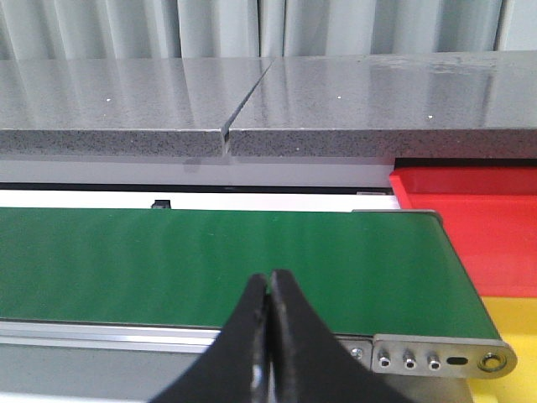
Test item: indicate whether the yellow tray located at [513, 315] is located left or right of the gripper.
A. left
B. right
B. right
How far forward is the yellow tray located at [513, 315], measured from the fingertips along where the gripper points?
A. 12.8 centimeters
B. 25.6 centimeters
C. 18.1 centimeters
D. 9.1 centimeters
C. 18.1 centimeters
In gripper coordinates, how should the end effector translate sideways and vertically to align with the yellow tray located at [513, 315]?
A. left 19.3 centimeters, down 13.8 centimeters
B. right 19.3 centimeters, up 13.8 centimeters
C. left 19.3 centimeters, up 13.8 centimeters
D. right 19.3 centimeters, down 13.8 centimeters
D. right 19.3 centimeters, down 13.8 centimeters
